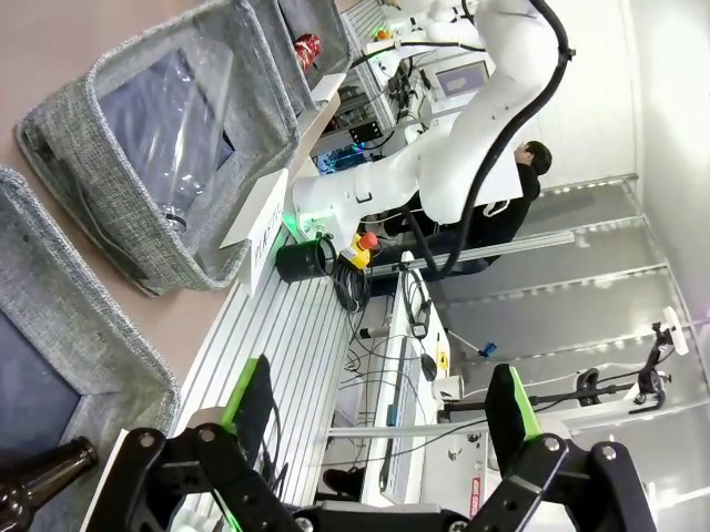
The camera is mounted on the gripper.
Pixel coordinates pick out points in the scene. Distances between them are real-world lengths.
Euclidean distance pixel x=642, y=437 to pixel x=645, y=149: 230.8 cm.
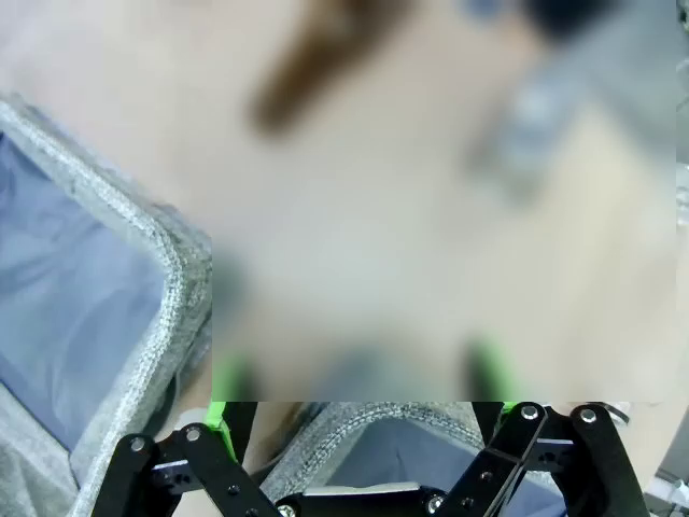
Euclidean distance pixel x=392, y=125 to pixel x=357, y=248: 9.3 cm.
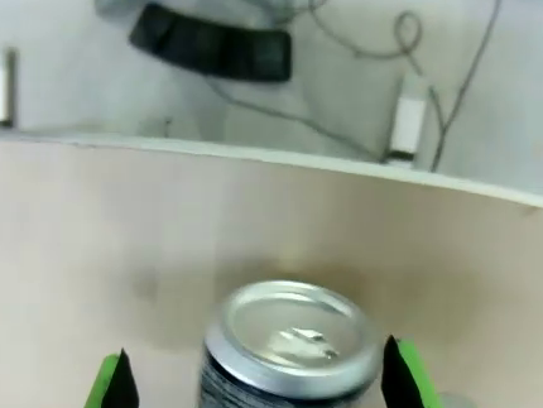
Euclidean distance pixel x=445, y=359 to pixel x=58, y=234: 15.1 cm.
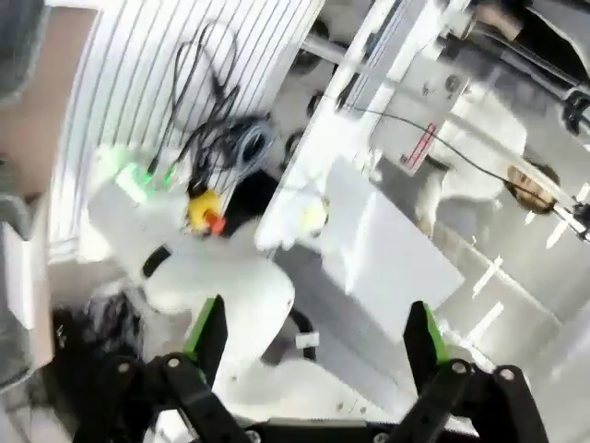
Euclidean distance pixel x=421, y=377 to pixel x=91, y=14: 37.8 cm.
